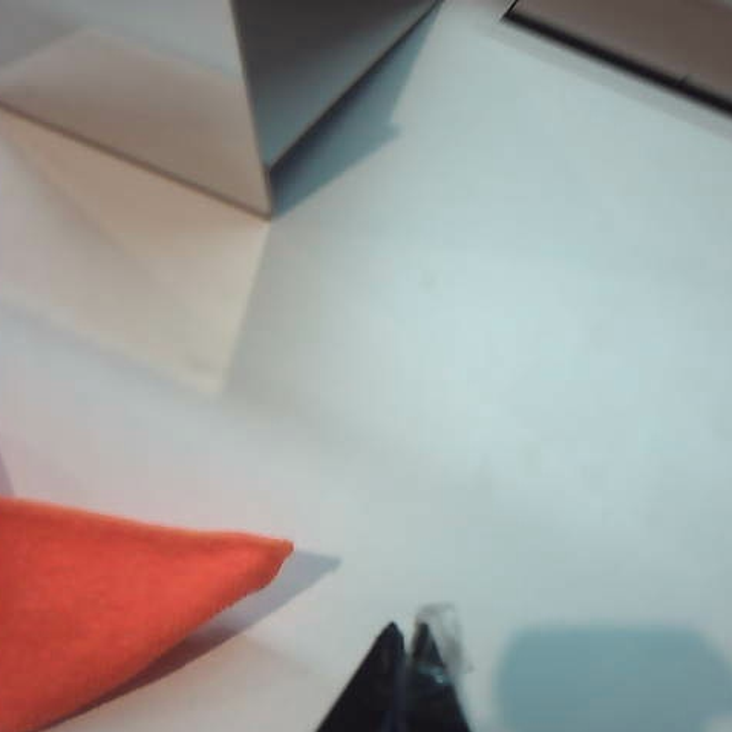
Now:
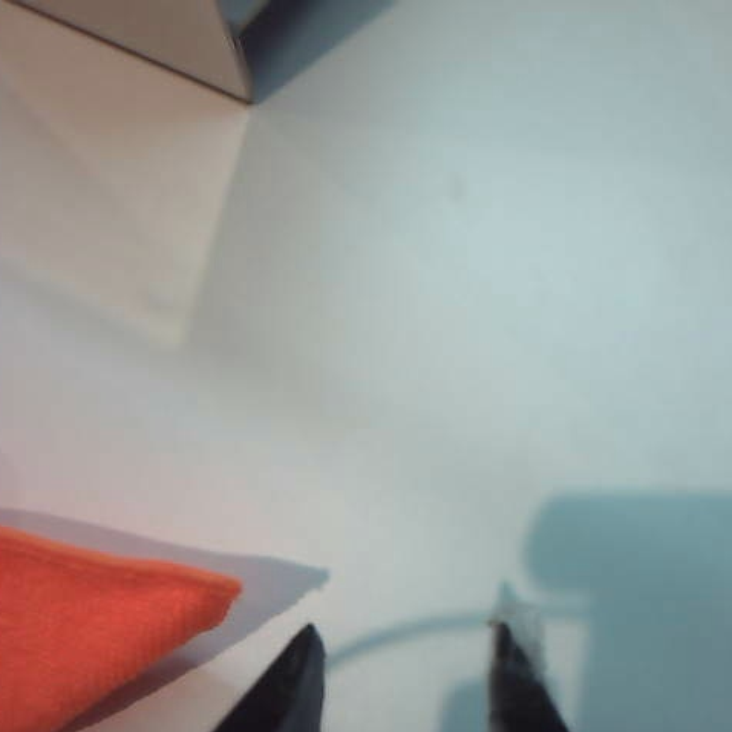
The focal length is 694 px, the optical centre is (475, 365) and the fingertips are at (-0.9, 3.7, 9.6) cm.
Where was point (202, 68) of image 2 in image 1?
[233, 191]
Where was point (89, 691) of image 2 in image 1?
[174, 632]
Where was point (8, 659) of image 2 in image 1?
[106, 614]
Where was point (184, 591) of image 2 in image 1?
[250, 553]
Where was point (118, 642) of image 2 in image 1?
[199, 594]
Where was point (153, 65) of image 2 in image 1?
[190, 187]
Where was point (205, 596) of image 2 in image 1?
[266, 556]
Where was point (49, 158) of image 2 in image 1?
[105, 254]
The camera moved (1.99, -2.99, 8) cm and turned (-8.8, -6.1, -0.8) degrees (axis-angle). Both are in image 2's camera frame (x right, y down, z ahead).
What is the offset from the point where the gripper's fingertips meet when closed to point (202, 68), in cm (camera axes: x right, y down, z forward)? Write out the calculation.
Match in image 1: (233, 191)
Lens distortion: small
Without the rotation = (233, 191) rotated by (8.8, 6.1, 0.8) degrees = (306, 77)
Shift in x = 306 - 202 = 104 px
Pixels from centre = 306 - 475 = -169 px
Depth = (focal length · move right - pixels from centre · move ahead) / shift = (694 · 1.99 - (-169) · 8) / 104 = (1381.06 - (-1352)) / 104 = 2733.06 / 104 = 26.3 cm
Right of the camera ≈ -10.2 cm
Down from the camera ≈ -11.1 cm
Offset = (right, down, depth) - fingertips = (-10.2, -11.1, 26.3) - (-0.9, 3.7, 9.6) = (-9.3, -14.8, 16.7) cm
Between the fingers? no
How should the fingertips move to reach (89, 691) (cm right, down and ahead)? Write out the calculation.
Match in image 1: (174, 632)
Lens distortion: small
Without the rotation = (174, 632) rotated by (8.8, 6.1, 0.8) degrees = (267, 505)
Shift in y = 505 - 691 = -186 px
Pixels from centre = 505 - 365 = 140 px
Depth = (focal length · move down - pixels from centre · move ahead) / shift = (694 · (-2.99) - 140 · 8) / (-186) = (-2075.06 - 1120) / (-186) = -3195.06 / (-186) = 17.2 cm
Right of the camera = (x - centre x) · depth / focal length = (89 - 475) · 17.2 / 694 = -9.6 cm
Down from the camera = (y - centre y) · depth / focal length = (691 - 365) · 17.2 / 694 = 8.1 cm
Offset = (right, down, depth) - fingertips = (-9.6, 8.1, 17.2) - (-0.9, 3.7, 9.6) = (-8.7, 4.4, 7.6) cm
Between the fingers? no
